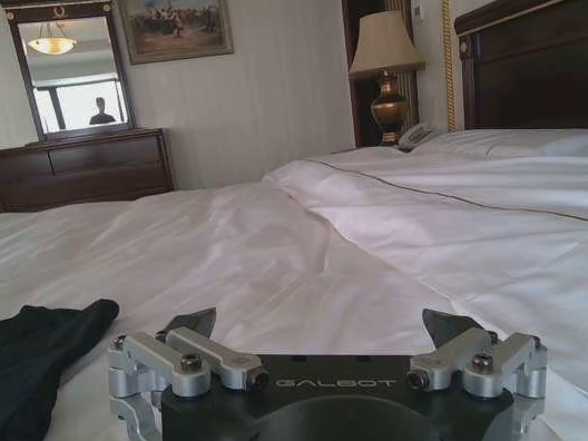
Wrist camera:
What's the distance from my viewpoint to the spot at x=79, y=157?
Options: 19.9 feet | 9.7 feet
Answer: 9.7 feet
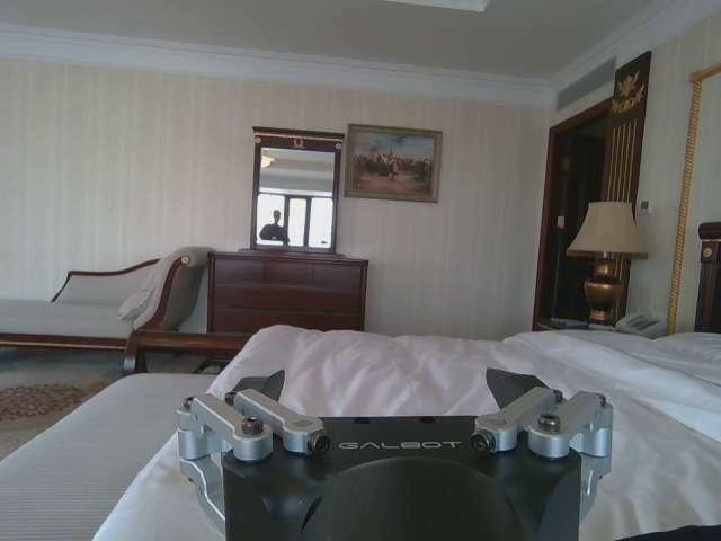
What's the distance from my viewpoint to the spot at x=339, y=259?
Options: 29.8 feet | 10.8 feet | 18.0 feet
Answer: 10.8 feet
